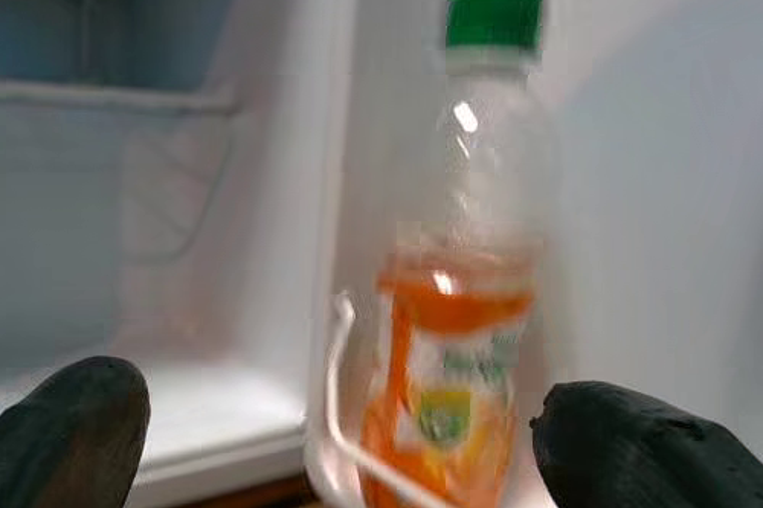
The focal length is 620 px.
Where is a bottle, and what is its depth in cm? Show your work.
Pixel: (457, 275)
Opposite edges: (398, 234), (535, 257)
Size in the image = sqrt((535 - 398)^2 + (257 - 234)^2) = 139 px
Actual size: about 4.6 cm
Depth = focal length * actual size / size in the image = 620 * 4.6 / 139 = 20.5 cm
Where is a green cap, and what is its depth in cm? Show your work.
Pixel: (487, 14)
Opposite edges: (448, 13), (538, 18)
Size in the image = sqrt((538 - 448)^2 + (18 - 13)^2) = 90 px
Actual size: about 2.6 cm
Depth = focal length * actual size / size in the image = 620 * 2.6 / 90 = 17.9 cm
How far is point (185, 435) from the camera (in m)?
0.348
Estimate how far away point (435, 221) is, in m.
0.207
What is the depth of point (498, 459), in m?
0.220
